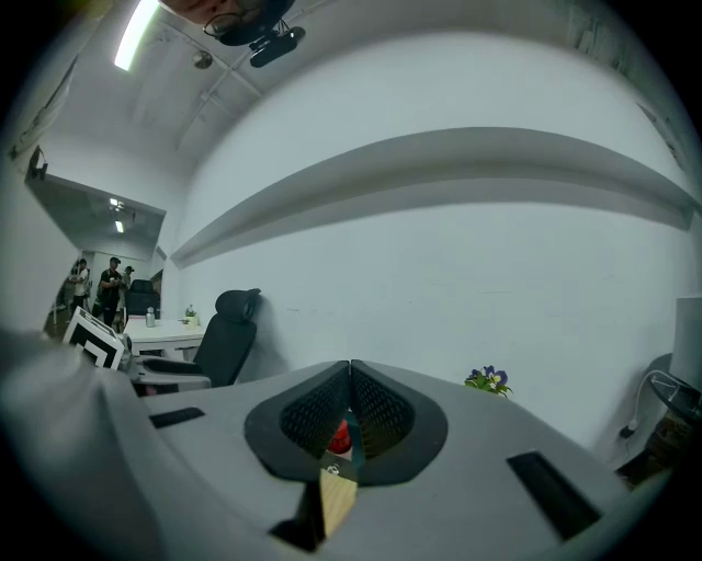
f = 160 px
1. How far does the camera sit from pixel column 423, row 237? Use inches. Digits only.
19.1
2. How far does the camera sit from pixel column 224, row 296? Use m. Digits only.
0.751
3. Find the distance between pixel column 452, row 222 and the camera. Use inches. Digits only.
17.8
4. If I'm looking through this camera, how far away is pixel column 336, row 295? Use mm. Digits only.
587
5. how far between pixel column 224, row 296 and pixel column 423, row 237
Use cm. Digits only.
96.6
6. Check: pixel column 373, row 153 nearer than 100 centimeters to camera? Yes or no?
Yes.
